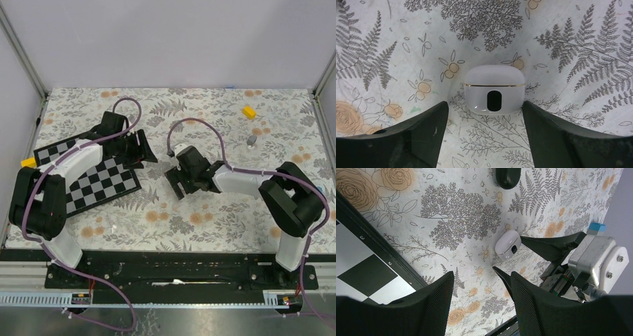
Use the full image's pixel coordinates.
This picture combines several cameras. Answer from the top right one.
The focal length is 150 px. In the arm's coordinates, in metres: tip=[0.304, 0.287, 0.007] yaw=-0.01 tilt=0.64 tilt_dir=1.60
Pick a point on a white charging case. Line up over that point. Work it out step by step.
White charging case: pixel (494, 89)
Where the gripper would land: (485, 104)
Gap right in the picture ~ 0.009 m
Gap up in the picture ~ 0.020 m
Picture right, in the arm's axes = (cos(yaw), sin(yaw)) = (cos(-0.01), sin(-0.01)) = (1.000, -0.010)
Picture up, in the arm's axes = (-sin(yaw), cos(yaw)) = (0.010, 1.000)
Move = gap right * picture right + gap up * picture up = 0.009 * (1.000, -0.010) + 0.020 * (0.010, 1.000) = (0.009, 0.020) m
Goal = tip + move = (0.304, 0.287) + (0.009, 0.020) = (0.313, 0.307) m
Length of the move = sqrt(0.009**2 + 0.020**2) = 0.022 m
Lined up already (within 0.02 m)? 0.022 >= 0.02, so no
